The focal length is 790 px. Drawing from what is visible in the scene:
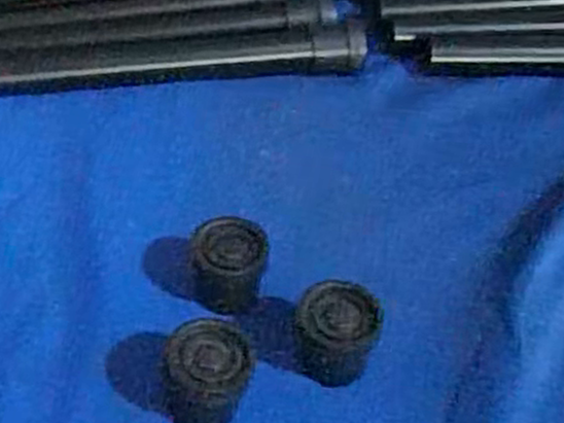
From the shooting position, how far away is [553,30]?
537 mm

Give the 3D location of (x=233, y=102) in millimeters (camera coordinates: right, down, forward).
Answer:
(-30, -68, 486)

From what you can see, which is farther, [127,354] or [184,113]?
[184,113]

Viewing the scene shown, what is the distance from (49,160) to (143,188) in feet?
0.192

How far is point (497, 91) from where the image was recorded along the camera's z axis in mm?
509

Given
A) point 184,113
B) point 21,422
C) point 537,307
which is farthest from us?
point 184,113

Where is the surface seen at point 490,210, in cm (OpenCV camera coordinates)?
(10.8, -0.1, 42.0)

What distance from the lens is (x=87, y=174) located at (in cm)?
43.4

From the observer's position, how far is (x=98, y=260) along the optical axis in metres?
0.393

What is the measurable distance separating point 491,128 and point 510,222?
8.6 cm

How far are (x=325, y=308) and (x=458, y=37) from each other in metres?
0.264

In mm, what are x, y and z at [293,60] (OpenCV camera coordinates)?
(8, -98, 505)

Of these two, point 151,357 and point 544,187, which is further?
point 544,187

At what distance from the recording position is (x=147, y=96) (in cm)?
48.6

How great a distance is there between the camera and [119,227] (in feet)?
1.334

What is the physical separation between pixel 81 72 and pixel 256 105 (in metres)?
0.111

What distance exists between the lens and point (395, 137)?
18.49 inches

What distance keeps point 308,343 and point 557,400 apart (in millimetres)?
107

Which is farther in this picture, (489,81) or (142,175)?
(489,81)

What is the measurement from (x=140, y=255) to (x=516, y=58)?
28.7 cm

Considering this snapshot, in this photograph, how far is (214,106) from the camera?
1.583 ft

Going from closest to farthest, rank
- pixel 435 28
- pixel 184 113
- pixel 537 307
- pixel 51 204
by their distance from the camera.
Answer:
pixel 537 307 → pixel 51 204 → pixel 184 113 → pixel 435 28

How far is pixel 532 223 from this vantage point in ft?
1.344
